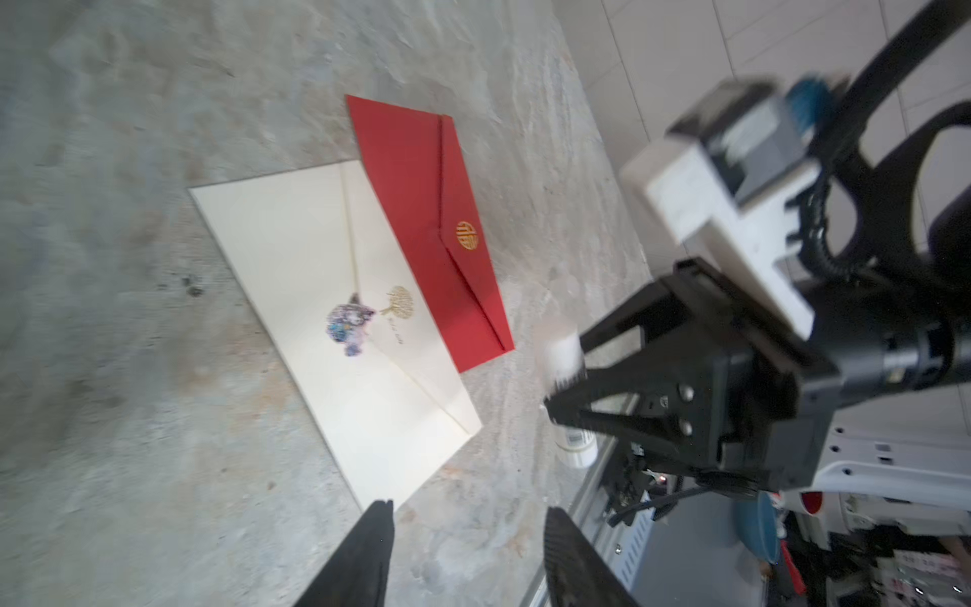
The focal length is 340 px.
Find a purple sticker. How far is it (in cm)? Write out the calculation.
Pixel: (349, 322)
Edges: (335, 342), (370, 308)
Span in pixels = √((370 − 335)² + (342 − 308)²) = 49 px
True span ≈ 3.2 cm
Distance = focal length × true span ÷ span in pixels = 340 × 3.2 ÷ 49 = 22.2 cm
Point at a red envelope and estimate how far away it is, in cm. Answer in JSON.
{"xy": [425, 220], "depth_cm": 29.0}
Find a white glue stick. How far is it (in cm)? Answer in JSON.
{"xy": [564, 357], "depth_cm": 16.7}
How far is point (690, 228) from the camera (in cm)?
11.9
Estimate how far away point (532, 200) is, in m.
0.41
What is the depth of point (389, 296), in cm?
25.5
